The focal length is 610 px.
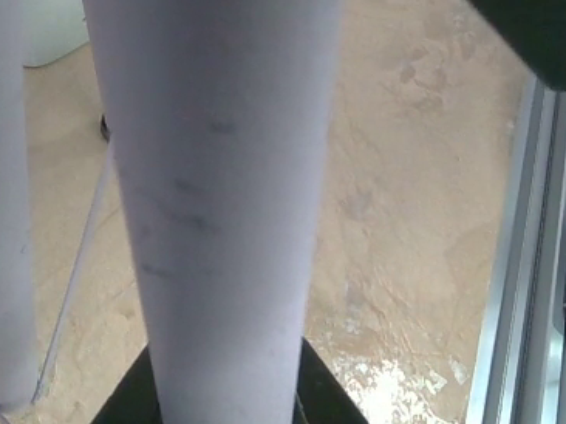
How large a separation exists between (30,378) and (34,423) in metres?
0.027

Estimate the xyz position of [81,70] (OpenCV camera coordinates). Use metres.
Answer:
(-0.117, -0.082, 0.335)

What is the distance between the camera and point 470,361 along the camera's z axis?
33.6 cm

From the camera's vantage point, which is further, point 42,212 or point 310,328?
point 310,328

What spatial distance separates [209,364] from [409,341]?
0.285 m

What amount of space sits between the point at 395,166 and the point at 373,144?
19mm

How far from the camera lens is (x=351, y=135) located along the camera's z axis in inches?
14.91

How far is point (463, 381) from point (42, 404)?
20.7 cm

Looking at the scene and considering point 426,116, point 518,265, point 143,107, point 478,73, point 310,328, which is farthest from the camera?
point 478,73

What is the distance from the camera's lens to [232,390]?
6.0cm

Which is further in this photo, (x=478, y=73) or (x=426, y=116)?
(x=478, y=73)

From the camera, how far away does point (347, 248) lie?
34.1 cm

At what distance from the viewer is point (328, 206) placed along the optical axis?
0.350 metres

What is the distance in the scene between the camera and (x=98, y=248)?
0.961ft

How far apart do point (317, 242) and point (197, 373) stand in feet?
0.918

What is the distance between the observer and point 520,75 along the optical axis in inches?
18.07

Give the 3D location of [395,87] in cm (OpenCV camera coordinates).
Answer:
(7.5, -8.4, 41.0)

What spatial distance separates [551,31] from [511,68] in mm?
398

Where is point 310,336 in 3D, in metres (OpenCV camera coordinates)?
(0.013, 0.062, 0.311)

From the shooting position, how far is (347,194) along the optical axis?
0.358 m

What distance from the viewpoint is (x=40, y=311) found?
27.0 cm

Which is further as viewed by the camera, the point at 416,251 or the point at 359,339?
the point at 416,251

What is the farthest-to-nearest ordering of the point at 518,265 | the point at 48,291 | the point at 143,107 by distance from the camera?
1. the point at 518,265
2. the point at 48,291
3. the point at 143,107
